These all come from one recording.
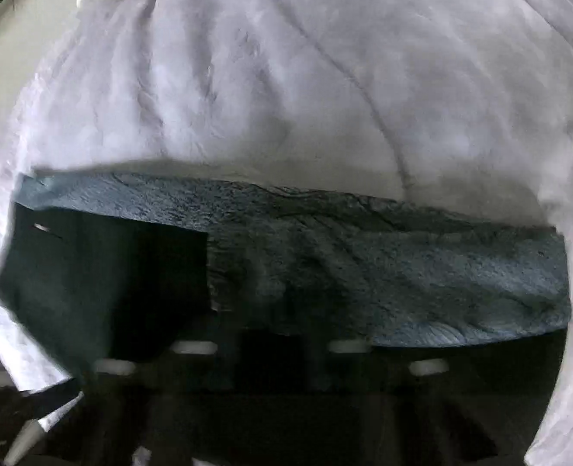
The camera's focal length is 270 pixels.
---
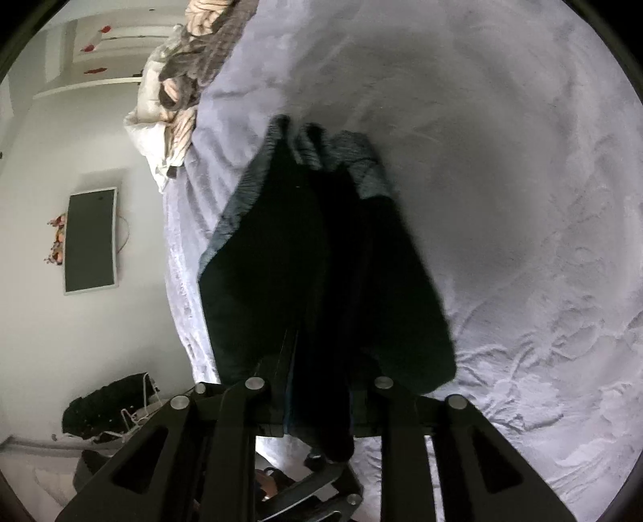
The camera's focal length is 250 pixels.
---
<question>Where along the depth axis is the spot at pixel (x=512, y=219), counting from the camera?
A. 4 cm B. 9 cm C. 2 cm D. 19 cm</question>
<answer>B.</answer>
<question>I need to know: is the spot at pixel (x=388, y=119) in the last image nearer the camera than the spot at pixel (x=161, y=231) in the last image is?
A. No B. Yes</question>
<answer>B.</answer>
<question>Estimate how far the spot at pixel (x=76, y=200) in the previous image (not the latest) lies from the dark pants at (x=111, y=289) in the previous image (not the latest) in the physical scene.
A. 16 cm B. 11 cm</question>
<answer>B.</answer>
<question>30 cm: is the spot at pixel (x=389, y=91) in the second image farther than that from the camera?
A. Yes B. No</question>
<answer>B.</answer>
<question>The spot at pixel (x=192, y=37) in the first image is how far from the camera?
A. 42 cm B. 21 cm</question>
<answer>B.</answer>
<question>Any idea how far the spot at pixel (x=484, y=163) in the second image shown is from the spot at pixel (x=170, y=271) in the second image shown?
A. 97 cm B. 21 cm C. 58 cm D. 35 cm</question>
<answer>A.</answer>
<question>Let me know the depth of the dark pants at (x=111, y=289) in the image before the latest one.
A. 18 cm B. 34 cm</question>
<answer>A.</answer>
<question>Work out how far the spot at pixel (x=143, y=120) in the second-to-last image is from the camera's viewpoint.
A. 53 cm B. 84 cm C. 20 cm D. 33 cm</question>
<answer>C.</answer>
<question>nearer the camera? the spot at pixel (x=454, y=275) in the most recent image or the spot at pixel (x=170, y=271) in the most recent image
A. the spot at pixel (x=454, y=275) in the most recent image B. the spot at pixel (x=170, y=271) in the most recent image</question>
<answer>A.</answer>
